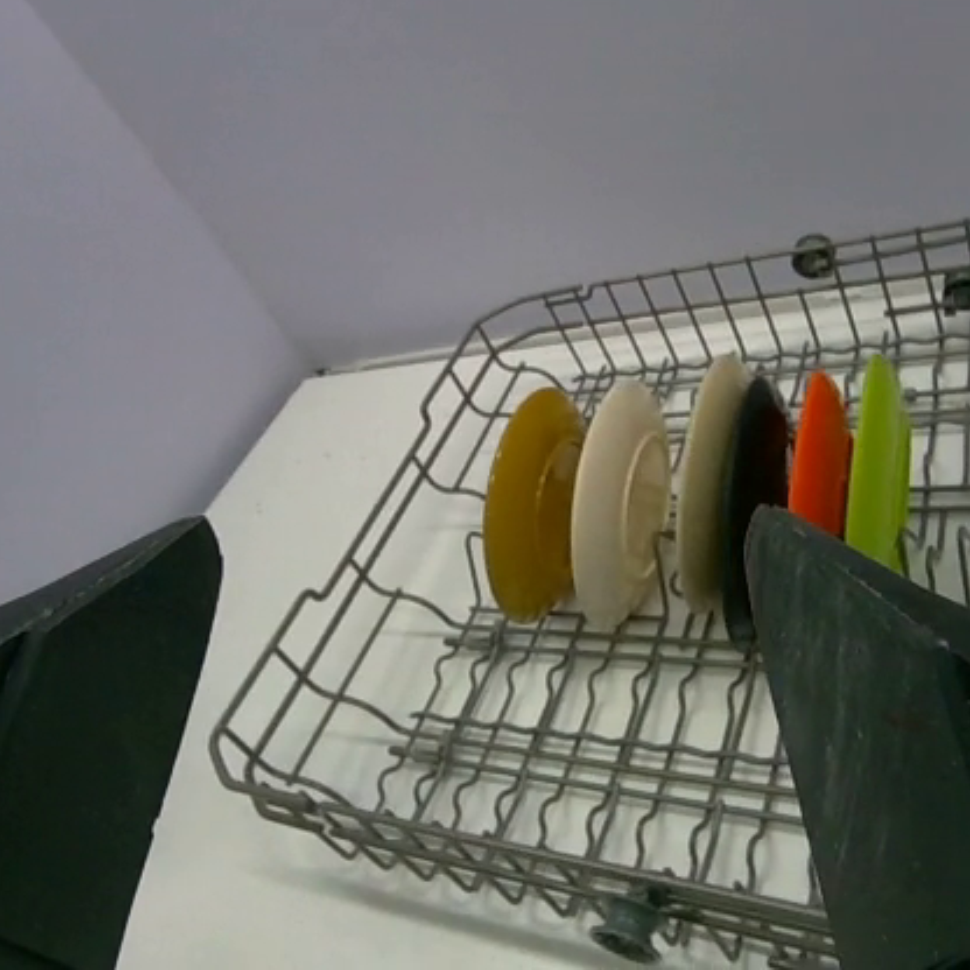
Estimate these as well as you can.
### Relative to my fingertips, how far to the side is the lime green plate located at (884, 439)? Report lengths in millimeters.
Right by 174 millimeters

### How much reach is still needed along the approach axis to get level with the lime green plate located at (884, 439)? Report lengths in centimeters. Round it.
18 centimeters

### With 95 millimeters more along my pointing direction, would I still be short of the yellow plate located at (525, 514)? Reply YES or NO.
YES

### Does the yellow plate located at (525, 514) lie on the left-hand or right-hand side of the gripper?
Right

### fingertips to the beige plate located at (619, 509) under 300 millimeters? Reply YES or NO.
NO

